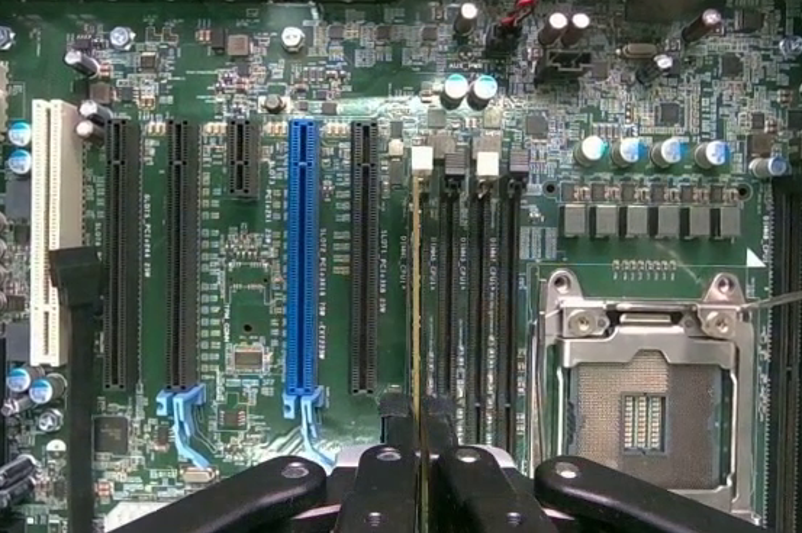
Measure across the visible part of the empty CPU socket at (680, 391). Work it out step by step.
Physical size ≈ 6.6 cm
Edges: (559, 388), (751, 393)
Apparent size = √((751 − 559)² + (393 − 388)²) = 192 px
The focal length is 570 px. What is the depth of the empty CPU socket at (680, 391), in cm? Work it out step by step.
Distance = focal length × physical size ÷ apparent size = 570 × 6.6 ÷ 192 = 19.6 cm
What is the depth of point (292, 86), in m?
0.195
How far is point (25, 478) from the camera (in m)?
0.194
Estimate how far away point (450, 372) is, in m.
0.192
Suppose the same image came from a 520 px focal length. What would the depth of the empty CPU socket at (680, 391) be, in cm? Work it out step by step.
Distance = focal length × physical size ÷ apparent size = 520 × 6.6 ÷ 192 = 17.9 cm
